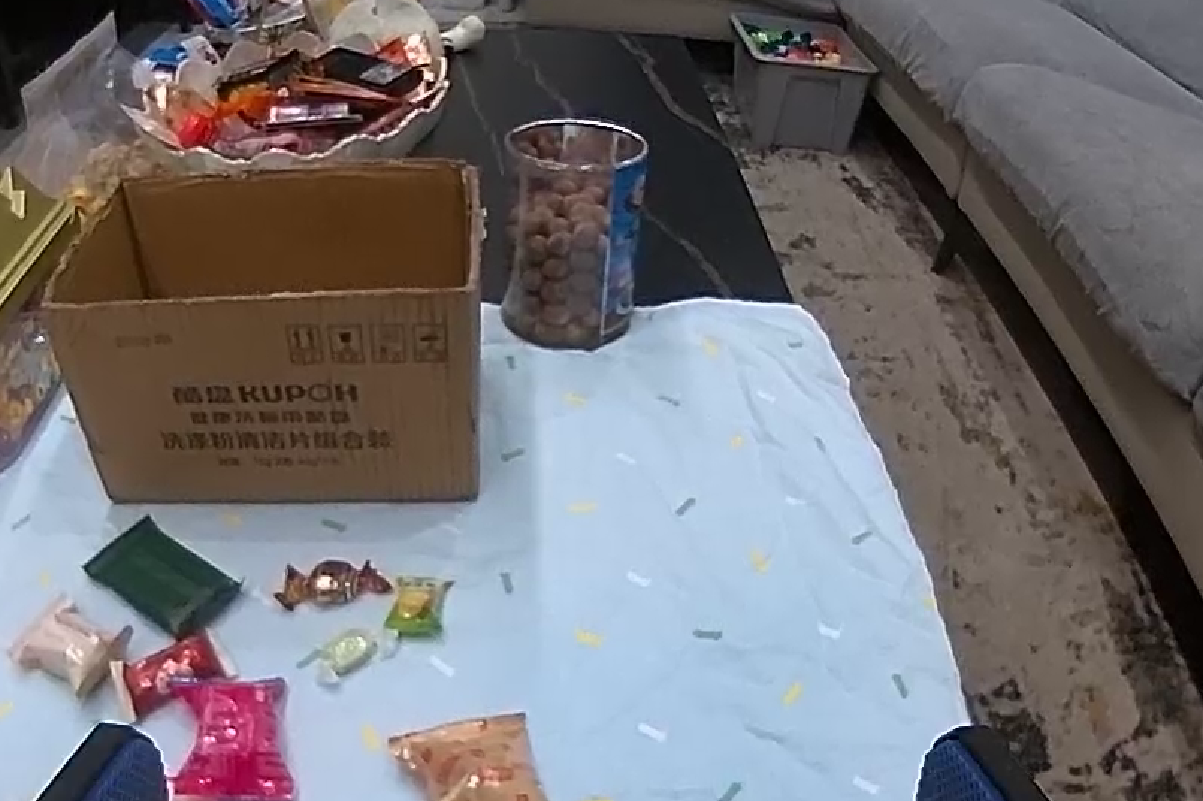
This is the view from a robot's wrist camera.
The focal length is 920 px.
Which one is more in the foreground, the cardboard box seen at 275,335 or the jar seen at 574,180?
cardboard box
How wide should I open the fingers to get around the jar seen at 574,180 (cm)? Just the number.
8.8
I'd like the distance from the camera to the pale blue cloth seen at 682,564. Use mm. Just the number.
517
